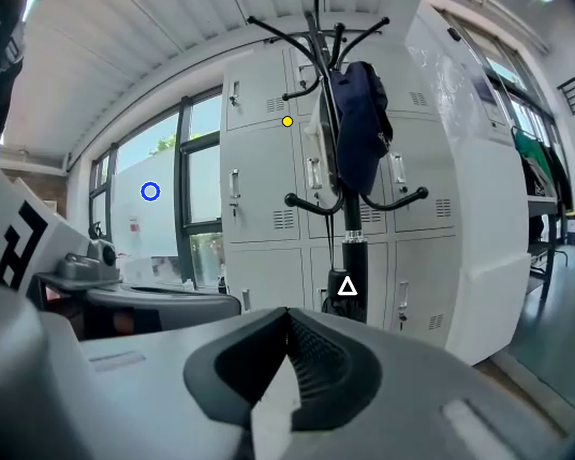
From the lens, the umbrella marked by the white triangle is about 0.271 m away.
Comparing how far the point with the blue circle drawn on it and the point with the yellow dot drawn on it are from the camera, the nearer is the point with the yellow dot drawn on it.
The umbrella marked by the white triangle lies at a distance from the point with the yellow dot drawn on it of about 0.559 m.
